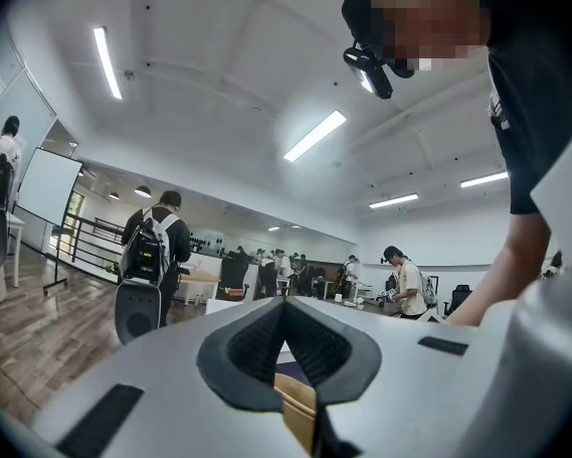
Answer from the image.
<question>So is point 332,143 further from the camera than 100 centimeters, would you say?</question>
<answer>Yes</answer>
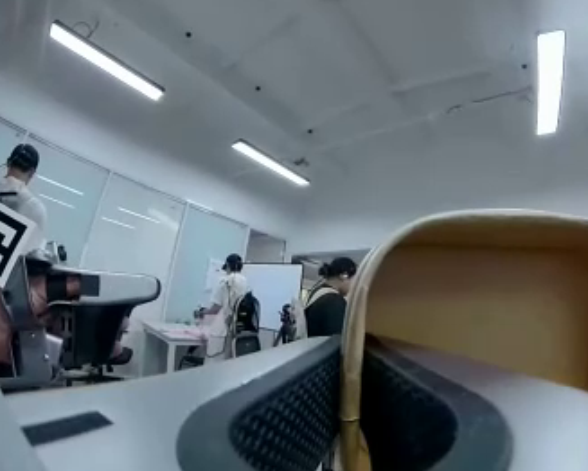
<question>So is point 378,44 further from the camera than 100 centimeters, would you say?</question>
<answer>Yes</answer>
